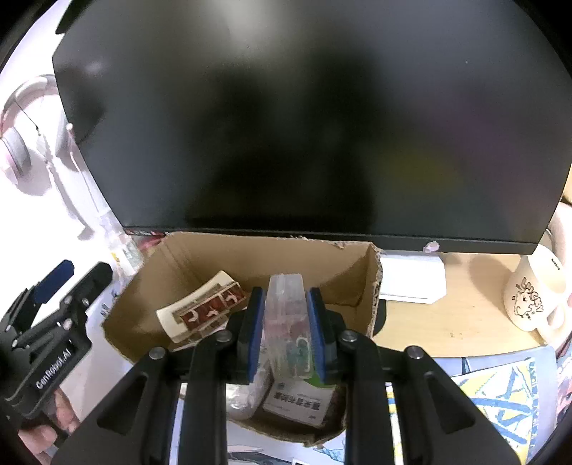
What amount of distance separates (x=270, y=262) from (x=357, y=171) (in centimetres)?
12.5

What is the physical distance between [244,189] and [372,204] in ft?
0.369

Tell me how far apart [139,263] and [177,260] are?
16.1 cm

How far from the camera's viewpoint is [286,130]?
5.75 inches

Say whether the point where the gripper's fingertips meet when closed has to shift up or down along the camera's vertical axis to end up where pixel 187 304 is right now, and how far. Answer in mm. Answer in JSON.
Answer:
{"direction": "down", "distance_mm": 38}

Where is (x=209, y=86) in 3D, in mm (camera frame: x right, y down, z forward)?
(-56, -114, 130)

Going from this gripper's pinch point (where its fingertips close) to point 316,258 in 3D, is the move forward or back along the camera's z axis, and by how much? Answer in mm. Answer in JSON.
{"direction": "forward", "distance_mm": 76}

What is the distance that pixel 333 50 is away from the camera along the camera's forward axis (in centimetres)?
9.7

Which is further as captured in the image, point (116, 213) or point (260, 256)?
point (116, 213)

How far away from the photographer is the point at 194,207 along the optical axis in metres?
0.226

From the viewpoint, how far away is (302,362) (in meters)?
0.106

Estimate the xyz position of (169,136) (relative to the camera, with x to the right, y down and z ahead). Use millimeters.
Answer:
(-106, -94, 169)

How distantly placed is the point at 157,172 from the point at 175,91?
9.6 cm

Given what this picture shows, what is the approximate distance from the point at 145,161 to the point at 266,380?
236 mm

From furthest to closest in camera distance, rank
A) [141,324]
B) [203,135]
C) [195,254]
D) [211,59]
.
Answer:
[195,254]
[141,324]
[203,135]
[211,59]

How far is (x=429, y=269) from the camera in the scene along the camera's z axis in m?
0.199

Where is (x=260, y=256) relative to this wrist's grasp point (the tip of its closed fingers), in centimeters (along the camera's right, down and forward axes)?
(-2.6, -1.8, 9.6)

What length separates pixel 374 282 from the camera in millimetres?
146

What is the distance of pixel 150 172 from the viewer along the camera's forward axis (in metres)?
0.205

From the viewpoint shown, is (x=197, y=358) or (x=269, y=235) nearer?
(x=197, y=358)

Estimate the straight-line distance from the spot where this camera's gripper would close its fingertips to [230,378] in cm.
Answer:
6.7

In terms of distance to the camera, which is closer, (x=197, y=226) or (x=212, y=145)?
(x=212, y=145)

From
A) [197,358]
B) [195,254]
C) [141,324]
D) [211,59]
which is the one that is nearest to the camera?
[197,358]

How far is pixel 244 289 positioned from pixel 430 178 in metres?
0.248

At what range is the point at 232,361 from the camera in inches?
2.83

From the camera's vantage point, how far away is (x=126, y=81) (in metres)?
0.127

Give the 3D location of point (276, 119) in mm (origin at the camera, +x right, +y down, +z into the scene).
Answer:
(-6, -85, 142)
